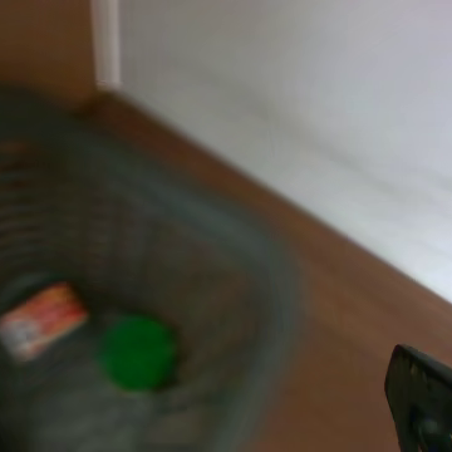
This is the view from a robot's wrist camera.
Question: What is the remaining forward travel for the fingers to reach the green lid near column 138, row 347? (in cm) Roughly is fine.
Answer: The green lid near column 138, row 347: 23 centimetres.

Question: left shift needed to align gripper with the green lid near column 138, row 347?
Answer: Yes.

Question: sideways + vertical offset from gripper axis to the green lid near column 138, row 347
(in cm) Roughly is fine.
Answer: Move 5 centimetres left and 20 centimetres down.

